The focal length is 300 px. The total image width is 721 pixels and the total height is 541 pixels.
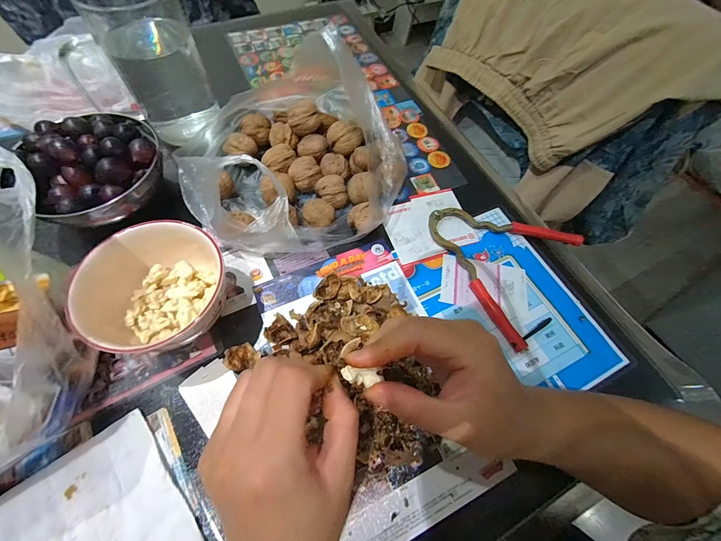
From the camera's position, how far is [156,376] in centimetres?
27.2

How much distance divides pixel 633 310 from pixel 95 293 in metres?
1.619

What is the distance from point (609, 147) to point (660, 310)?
0.985 meters

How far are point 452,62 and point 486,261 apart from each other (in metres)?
0.503

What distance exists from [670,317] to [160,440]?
4.937ft

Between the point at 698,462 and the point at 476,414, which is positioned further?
the point at 698,462

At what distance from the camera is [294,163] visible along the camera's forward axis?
0.359 meters

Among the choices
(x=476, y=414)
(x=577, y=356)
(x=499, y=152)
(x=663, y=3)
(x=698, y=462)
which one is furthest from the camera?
(x=499, y=152)

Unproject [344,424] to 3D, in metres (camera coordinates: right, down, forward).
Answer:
(-0.008, 0.078, 0.155)

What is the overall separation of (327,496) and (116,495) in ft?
0.677

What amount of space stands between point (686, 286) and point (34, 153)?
1563 mm

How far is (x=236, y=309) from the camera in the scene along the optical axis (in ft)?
1.000

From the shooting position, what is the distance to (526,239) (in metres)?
0.365

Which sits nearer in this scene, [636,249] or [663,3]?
[663,3]

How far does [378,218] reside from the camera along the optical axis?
1.112 ft

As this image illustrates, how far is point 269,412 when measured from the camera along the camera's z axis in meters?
0.136

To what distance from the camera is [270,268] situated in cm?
32.9

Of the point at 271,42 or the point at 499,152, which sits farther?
the point at 499,152

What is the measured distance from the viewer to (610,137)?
477 mm

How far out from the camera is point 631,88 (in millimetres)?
428

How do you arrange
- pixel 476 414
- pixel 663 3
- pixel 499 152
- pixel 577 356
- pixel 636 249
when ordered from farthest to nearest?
1. pixel 636 249
2. pixel 499 152
3. pixel 663 3
4. pixel 577 356
5. pixel 476 414

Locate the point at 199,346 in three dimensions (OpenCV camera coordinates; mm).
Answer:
(-152, 71, 288)

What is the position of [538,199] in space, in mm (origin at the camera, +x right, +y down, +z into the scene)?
(347, -139, 593)
